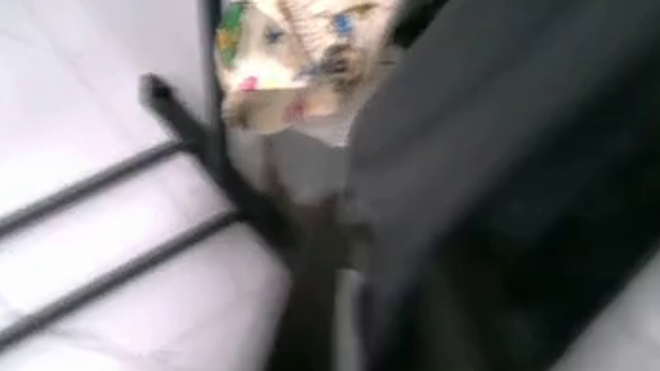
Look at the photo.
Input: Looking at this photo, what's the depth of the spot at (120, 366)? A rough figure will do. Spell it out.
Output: Six hundred eighty-seven millimetres.
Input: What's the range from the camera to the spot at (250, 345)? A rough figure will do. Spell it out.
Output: Seven hundred twenty-seven millimetres.
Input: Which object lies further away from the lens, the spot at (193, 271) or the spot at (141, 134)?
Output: The spot at (141, 134).
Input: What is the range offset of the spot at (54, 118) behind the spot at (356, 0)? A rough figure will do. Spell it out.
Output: Five hundred twenty-eight millimetres.
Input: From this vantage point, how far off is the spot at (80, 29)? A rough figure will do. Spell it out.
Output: One thousand twenty-three millimetres.
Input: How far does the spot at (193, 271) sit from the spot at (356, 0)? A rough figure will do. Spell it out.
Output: Four hundred ninety-three millimetres.
